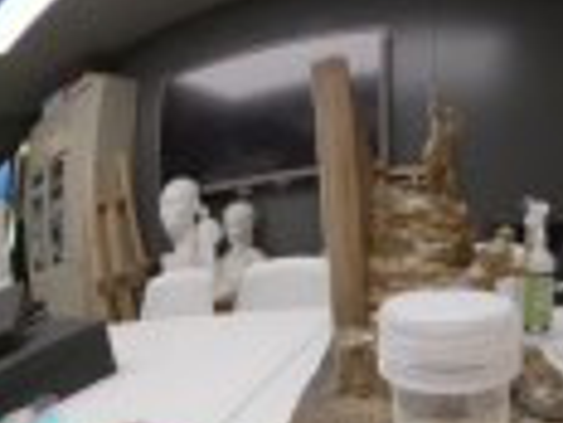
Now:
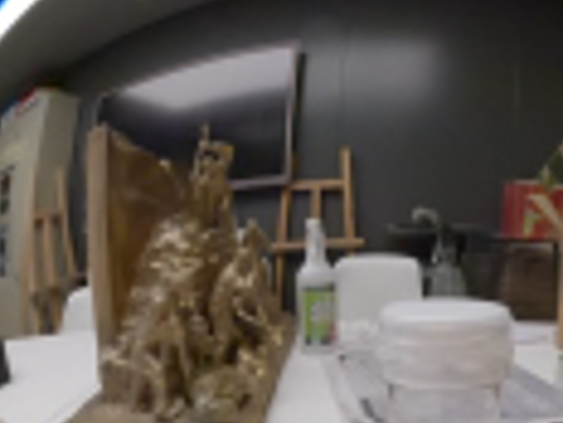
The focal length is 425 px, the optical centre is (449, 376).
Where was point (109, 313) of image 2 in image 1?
[357, 287]
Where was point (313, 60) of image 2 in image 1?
[398, 47]
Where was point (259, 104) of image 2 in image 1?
[347, 88]
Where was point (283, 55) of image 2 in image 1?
[370, 41]
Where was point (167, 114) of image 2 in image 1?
[243, 97]
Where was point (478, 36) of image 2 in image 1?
out of view
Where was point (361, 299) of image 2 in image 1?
hidden
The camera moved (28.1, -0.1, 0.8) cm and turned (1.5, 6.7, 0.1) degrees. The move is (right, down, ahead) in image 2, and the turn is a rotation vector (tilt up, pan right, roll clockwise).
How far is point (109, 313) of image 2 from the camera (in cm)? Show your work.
In image 1: (357, 287)
Lens distortion: too large to triangulate
Depth ≈ 39.1 cm
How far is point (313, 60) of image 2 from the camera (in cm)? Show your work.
In image 1: (398, 47)
Lens distortion: too large to triangulate
Depth ≈ 178.7 cm
